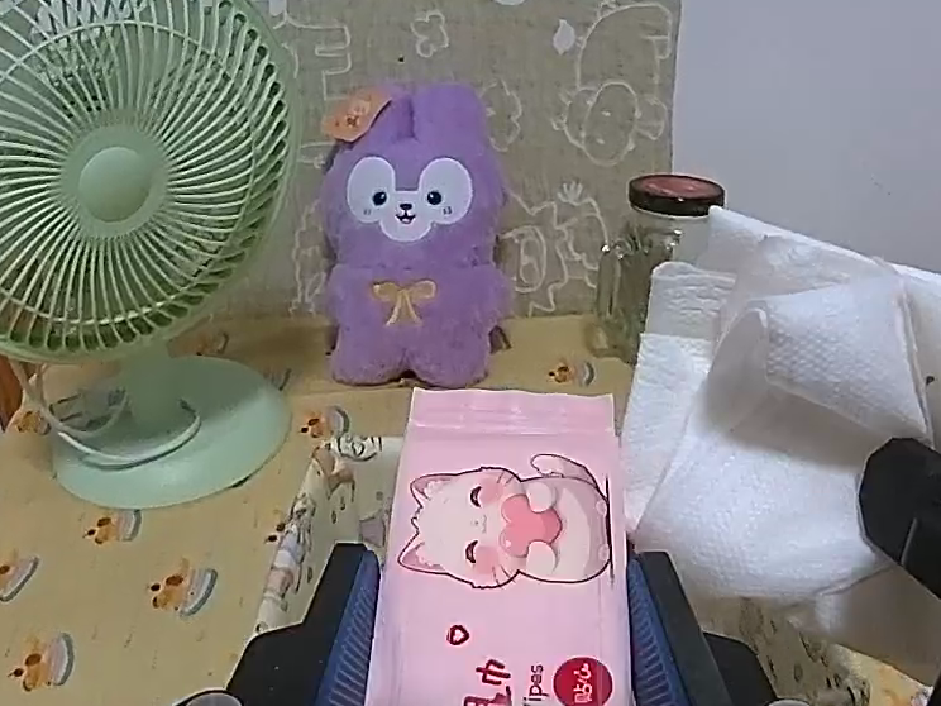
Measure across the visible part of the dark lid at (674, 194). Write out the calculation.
Physical size ≈ 7.0 cm
Edges: (629, 194), (724, 194)
Size in pixels = 724 − 629 = 95 px
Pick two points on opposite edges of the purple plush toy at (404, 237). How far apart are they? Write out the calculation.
Physical size ≈ 12.3 cm
Edges: (331, 241), (496, 232)
Size in pixels = √((496 − 331)² + (241 − 232)²) = 165 px
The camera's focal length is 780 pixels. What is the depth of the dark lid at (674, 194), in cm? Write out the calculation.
Distance = focal length × physical size ÷ size in pixels = 780 × 7.0 ÷ 95 = 57.5 cm
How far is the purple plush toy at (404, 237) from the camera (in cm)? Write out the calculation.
Distance = focal length × physical size ÷ size in pixels = 780 × 12.3 ÷ 165 = 58.1 cm
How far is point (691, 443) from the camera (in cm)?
13.3
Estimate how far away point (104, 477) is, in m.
0.450
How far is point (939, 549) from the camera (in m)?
0.094
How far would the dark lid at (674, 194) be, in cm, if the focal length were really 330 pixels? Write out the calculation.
Distance = focal length × physical size ÷ size in pixels = 330 × 7.0 ÷ 95 = 24.3 cm
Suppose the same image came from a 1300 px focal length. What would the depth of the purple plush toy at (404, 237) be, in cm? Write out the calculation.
Distance = focal length × physical size ÷ size in pixels = 1300 × 12.3 ÷ 165 = 96.9 cm
